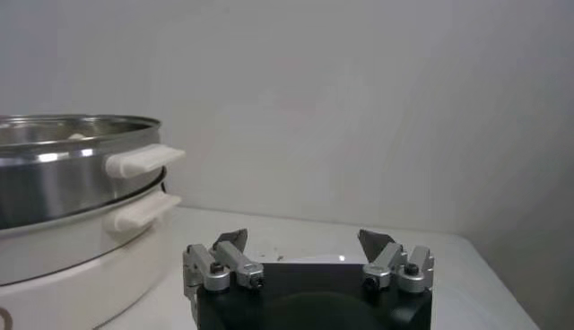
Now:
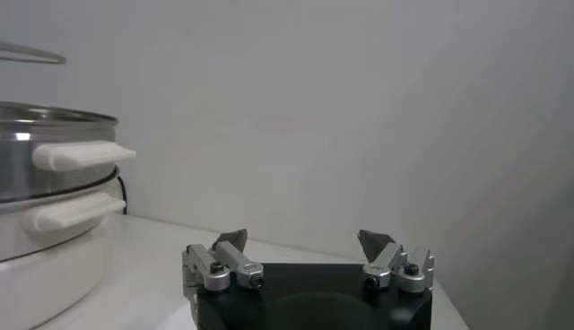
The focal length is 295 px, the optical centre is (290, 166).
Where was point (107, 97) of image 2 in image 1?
[135, 96]
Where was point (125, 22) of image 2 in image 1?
[142, 21]
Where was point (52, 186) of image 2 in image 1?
[118, 191]
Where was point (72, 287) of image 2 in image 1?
[146, 275]
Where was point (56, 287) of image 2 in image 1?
[135, 276]
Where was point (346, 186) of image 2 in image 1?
[374, 160]
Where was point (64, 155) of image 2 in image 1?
[131, 164]
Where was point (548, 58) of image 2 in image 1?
out of view
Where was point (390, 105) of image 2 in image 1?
[413, 77]
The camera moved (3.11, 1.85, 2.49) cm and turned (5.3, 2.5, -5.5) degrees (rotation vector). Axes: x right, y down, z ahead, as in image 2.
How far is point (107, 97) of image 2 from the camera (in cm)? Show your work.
Match in image 1: (135, 96)
Lens distortion: small
With the camera's turn undone = (135, 96) rotated by (-5.3, -2.5, 5.5) degrees = (128, 108)
Parallax in x = 128 - 107 = 21 px
Pixels from centre = 128 - 290 = -162 px
Depth = (focal length · move right - pixels from centre · move ahead) / parallax = (295 · 3.11 - (-162) · 2.49) / 21 = (917.45 - (-403.38)) / 21 = 1320.83 / 21 = 62.9 cm
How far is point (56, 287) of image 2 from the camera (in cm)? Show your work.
Match in image 1: (135, 276)
Lens distortion: small
With the camera's turn undone = (135, 276) rotated by (-5.3, -2.5, 5.5) degrees = (100, 294)
Parallax in x = 100 - 56 = 44 px
Pixels from centre = 100 - 290 = -190 px
Depth = (focal length · move right - pixels from centre · move ahead) / parallax = (295 · 3.11 - (-190) · 2.49) / 44 = (917.45 - (-473.1)) / 44 = 1390.55 / 44 = 31.6 cm
